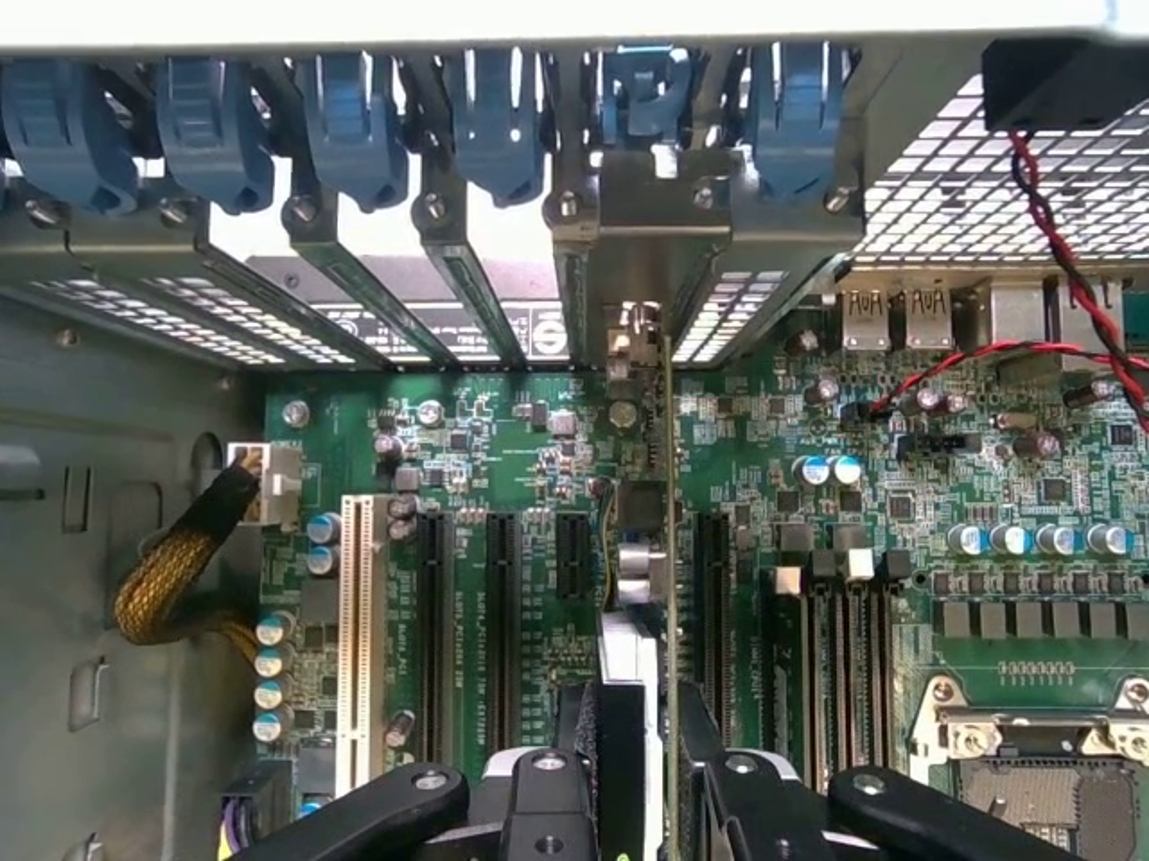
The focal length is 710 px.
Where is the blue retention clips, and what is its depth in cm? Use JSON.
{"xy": [349, 117], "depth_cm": 9.3}
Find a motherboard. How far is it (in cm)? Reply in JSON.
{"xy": [860, 522], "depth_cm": 21.1}
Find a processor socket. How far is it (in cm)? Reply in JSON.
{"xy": [1042, 772], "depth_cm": 20.2}
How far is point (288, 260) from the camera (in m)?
0.124
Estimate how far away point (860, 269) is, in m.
0.184
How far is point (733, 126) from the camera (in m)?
0.102
